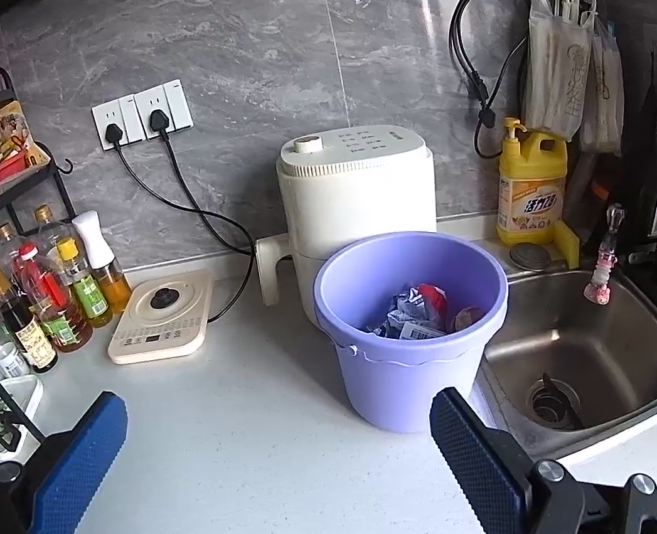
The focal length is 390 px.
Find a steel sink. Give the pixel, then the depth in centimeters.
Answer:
(591, 346), 62.6 centimeters

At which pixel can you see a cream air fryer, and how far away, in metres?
[352, 203], 0.444 metres

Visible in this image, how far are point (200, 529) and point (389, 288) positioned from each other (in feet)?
1.180

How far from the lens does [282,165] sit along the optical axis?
487 millimetres

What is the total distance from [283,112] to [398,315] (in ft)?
1.267

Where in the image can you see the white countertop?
[252, 466]

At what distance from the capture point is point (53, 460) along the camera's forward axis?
0.199ft

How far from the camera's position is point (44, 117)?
53.8 centimetres

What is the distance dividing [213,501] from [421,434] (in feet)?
0.798

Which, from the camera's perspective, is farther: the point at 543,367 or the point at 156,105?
the point at 543,367

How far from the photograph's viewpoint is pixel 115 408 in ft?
0.295

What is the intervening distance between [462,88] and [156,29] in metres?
0.528

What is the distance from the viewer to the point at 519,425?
0.382 m

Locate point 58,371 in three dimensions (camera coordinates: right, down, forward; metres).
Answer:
(-0.477, 0.186, 0.548)

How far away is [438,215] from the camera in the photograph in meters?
0.728

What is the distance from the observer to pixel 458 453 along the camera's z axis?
0.296 ft

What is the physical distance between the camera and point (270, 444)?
413 millimetres

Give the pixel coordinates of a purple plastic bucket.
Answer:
(408, 341)

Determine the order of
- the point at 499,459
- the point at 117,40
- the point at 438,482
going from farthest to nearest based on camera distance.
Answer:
the point at 117,40
the point at 438,482
the point at 499,459

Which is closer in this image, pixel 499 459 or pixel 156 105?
pixel 499 459

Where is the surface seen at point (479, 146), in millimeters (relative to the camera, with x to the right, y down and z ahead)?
(285, -223, 657)
